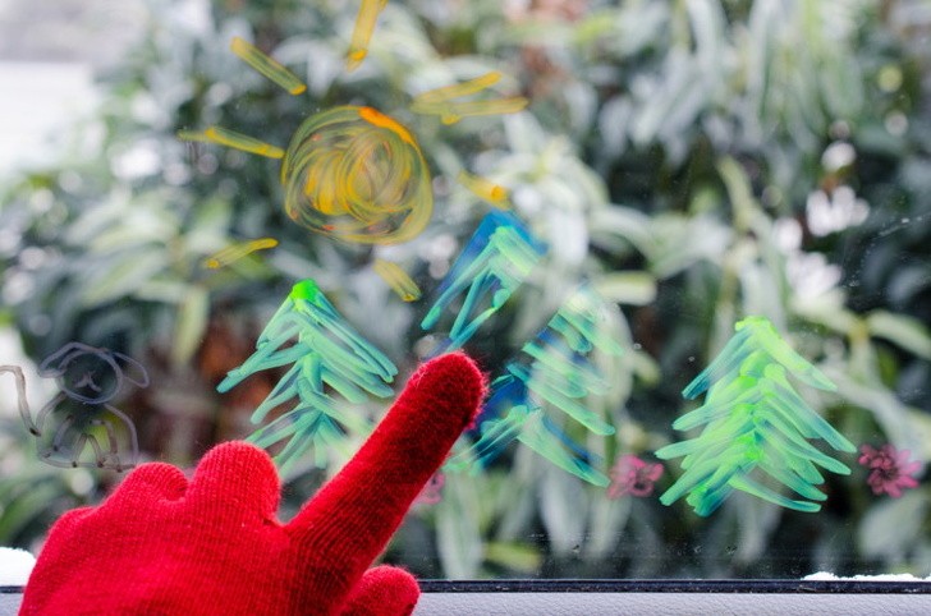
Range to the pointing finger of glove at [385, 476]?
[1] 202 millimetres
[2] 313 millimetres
2
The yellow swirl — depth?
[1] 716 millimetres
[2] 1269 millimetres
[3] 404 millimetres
3
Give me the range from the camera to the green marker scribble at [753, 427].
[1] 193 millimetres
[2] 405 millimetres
2
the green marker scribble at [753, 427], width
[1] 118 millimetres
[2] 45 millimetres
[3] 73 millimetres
2
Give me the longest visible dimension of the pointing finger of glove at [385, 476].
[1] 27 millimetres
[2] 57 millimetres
2
